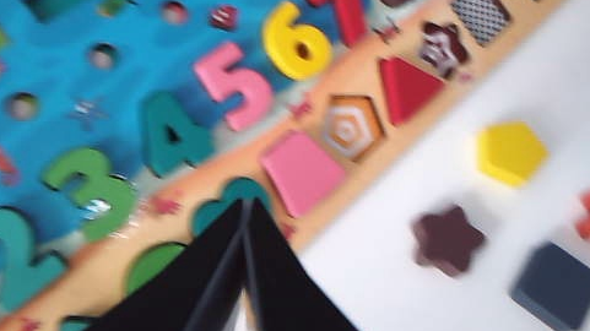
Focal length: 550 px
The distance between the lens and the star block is 263 millimeters.
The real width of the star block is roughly 32 millimeters.
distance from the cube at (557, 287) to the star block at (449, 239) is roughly 53 millimeters
